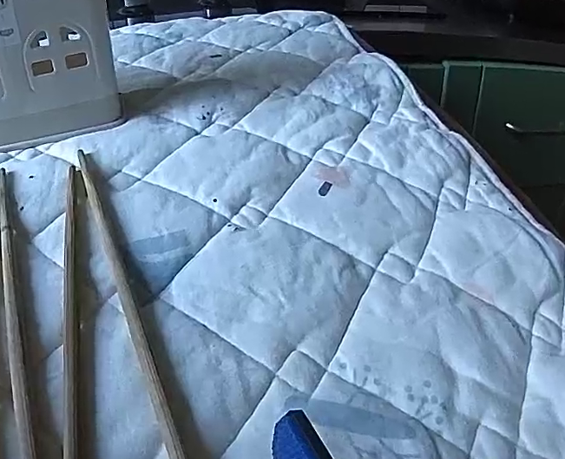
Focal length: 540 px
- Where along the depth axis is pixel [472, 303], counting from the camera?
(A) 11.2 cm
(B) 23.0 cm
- B
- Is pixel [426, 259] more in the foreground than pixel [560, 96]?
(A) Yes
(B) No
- A
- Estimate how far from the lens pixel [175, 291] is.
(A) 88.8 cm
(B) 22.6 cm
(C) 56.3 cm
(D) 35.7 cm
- B
